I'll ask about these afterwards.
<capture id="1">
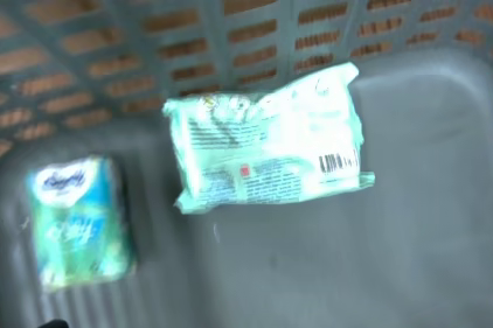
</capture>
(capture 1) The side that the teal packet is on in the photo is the left.
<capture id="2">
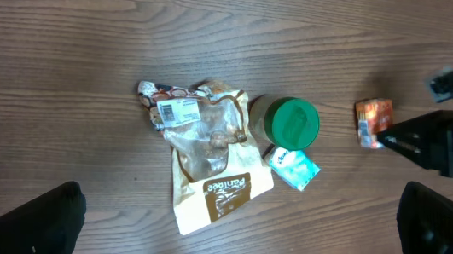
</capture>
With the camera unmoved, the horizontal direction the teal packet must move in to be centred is left.
